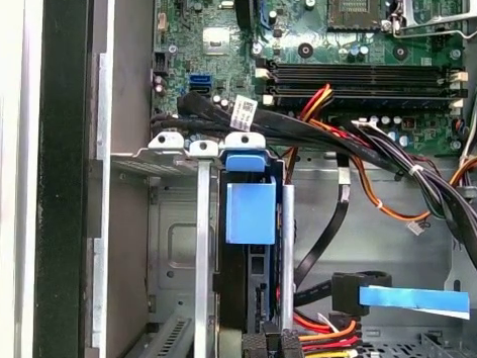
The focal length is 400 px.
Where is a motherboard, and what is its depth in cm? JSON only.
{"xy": [266, 24], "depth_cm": 30.7}
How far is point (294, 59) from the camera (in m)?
0.316
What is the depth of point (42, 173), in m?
0.157
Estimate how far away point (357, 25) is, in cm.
31.4
